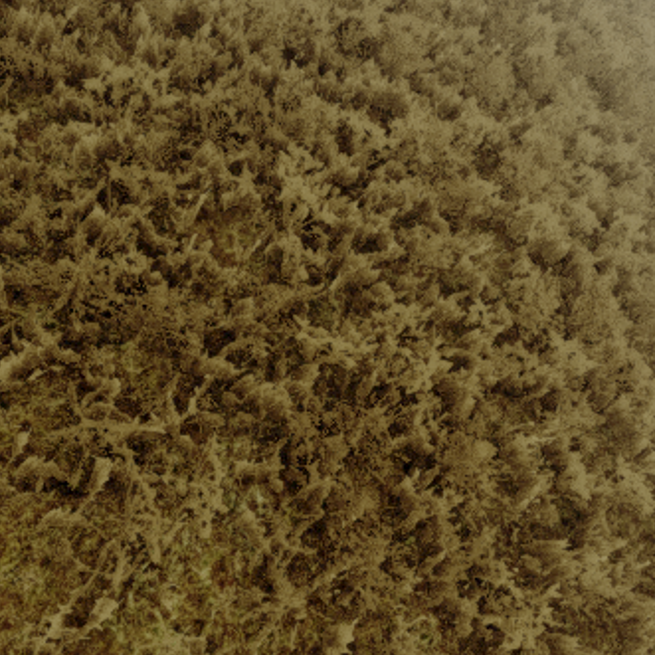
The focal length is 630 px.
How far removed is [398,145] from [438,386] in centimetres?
242

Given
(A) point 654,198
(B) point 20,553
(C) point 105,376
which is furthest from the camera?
(A) point 654,198

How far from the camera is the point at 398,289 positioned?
5.73m

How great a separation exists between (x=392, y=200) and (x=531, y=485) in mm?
2805

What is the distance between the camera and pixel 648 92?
8.08 m

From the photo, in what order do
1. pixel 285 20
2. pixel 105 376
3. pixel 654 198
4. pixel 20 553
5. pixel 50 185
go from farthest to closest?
pixel 654 198, pixel 285 20, pixel 50 185, pixel 105 376, pixel 20 553

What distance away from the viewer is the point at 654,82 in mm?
8471

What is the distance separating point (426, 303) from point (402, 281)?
0.96ft

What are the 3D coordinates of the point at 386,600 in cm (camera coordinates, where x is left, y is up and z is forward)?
(-46, -187, 479)

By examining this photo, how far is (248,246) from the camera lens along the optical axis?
511 cm

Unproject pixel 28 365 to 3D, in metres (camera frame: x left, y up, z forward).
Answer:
(1.83, -0.19, 4.40)

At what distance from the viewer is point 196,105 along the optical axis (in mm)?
5473

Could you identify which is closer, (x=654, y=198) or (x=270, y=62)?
(x=270, y=62)

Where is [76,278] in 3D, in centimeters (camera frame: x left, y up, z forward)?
(156, 35, 431)

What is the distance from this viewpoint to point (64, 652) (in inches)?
161

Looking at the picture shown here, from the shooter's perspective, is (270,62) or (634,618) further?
(270,62)

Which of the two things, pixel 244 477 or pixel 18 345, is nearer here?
pixel 18 345

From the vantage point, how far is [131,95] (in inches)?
197

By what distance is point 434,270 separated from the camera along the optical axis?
19.5ft

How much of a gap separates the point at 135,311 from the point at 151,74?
1865 millimetres

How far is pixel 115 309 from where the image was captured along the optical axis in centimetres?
481

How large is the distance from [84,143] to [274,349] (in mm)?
2090

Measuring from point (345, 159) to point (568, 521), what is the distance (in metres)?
3.74
